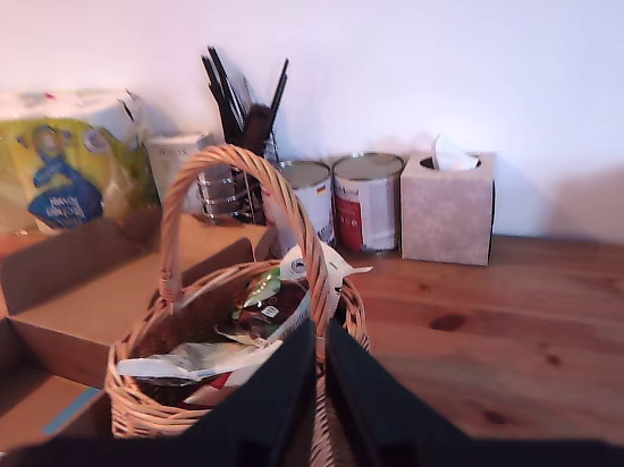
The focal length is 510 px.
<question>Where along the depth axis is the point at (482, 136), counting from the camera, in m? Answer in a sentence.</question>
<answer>Seen from the camera, the point at (482, 136) lies at a depth of 0.694 m.</answer>
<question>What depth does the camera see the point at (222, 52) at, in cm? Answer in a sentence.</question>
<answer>From the lens, the point at (222, 52) is about 76.8 cm away.</answer>
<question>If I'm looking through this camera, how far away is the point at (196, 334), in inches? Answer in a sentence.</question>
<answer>The distance between the lens and the point at (196, 334) is 19.0 in.</answer>
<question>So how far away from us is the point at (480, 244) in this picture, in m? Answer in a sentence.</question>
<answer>The estimated depth of the point at (480, 244) from the camera is 0.659 m.</answer>
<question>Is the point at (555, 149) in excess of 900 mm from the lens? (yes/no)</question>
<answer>No.</answer>
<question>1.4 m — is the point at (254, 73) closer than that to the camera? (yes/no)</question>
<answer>Yes.</answer>
